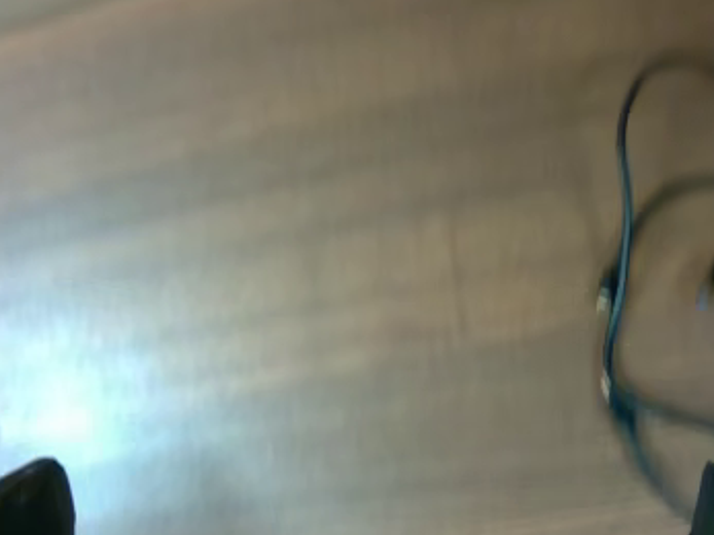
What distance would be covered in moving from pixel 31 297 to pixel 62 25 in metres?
0.260

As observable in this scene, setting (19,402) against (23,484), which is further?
(19,402)

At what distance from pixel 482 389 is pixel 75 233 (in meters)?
0.357

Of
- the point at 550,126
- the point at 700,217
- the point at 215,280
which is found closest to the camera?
the point at 700,217

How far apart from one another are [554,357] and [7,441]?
0.420 metres

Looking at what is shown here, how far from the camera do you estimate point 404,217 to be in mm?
492

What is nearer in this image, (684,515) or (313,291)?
(684,515)

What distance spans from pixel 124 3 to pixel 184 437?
0.397 meters

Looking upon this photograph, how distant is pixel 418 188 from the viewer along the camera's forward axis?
49.4cm

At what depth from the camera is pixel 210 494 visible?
477 mm

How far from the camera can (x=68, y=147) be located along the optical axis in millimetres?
592

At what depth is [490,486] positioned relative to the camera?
429mm

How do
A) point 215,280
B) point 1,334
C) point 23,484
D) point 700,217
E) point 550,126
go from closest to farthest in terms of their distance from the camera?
point 23,484 < point 700,217 < point 550,126 < point 215,280 < point 1,334

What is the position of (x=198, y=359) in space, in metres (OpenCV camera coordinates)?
(-0.117, 0.068, 0.507)

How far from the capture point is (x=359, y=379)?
1.542 ft

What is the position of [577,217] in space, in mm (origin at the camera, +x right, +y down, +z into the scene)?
(154, -35, 458)

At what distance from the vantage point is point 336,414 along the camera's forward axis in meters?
0.468

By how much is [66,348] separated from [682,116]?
0.496 meters

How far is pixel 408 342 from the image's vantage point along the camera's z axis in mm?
468

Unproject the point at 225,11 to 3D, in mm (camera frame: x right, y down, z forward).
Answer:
(-114, -225, 585)

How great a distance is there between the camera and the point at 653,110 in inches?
18.19

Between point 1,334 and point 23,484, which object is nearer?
point 23,484

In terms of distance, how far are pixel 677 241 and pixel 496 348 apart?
141 mm
